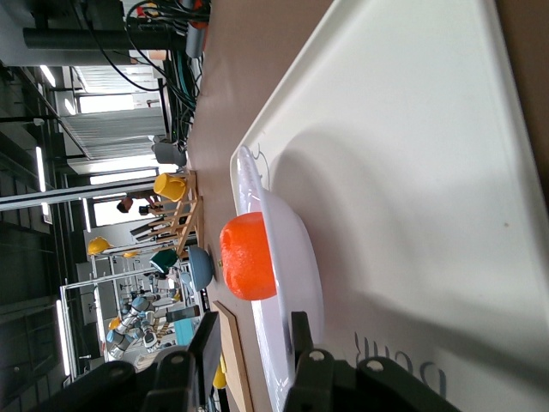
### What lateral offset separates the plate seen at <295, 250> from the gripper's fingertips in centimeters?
2.3 cm to the right

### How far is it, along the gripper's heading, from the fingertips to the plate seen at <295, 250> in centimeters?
approximately 4.2 cm

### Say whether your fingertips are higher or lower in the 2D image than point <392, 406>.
higher

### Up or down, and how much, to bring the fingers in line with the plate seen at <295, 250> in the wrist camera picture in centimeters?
2.9 cm up

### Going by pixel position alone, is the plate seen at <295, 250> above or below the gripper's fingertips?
above

